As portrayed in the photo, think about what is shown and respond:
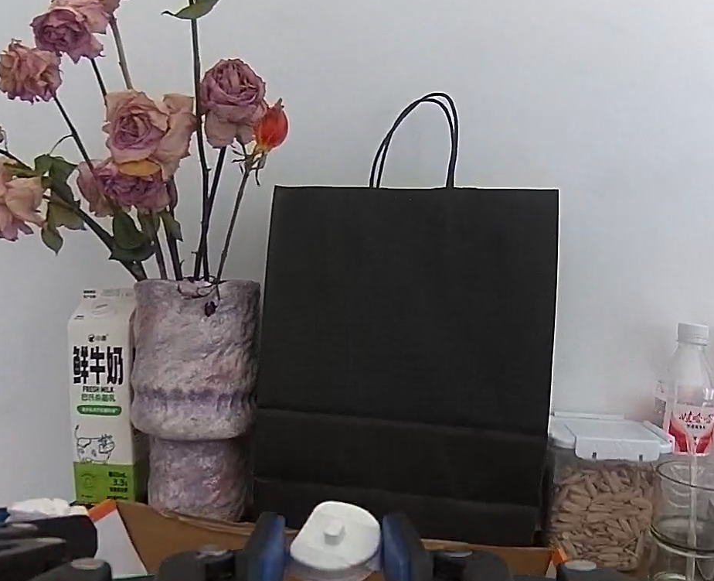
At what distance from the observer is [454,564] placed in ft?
0.302

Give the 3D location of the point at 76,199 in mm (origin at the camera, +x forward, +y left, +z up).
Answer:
(548, 290, 105)

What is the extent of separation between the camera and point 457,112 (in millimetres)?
567

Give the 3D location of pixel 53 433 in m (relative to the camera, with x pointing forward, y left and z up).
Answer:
(0.660, 0.397, -0.174)

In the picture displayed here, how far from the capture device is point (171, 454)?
19.70 inches

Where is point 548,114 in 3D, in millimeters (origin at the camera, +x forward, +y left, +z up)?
(550, -194, 185)

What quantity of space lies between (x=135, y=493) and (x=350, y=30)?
54.6 cm

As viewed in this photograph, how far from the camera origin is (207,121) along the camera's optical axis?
1.435ft

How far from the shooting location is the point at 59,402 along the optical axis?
0.657m

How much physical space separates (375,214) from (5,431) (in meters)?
0.594

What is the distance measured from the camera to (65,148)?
66.1 centimetres

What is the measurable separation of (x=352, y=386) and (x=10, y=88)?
427 millimetres

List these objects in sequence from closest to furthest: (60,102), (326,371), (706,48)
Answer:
(326,371)
(706,48)
(60,102)

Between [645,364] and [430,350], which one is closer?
[430,350]

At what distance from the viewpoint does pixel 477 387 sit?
1.465ft

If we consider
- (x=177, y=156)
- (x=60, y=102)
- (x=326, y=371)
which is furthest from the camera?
(x=60, y=102)

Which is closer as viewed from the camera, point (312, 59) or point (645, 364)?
point (645, 364)

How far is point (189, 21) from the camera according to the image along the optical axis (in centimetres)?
63.1

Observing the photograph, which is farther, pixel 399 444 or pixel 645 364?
pixel 645 364

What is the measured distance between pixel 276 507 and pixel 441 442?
0.156 m

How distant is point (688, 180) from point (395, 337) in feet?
1.161

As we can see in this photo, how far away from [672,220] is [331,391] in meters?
0.382

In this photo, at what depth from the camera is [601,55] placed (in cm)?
53.9
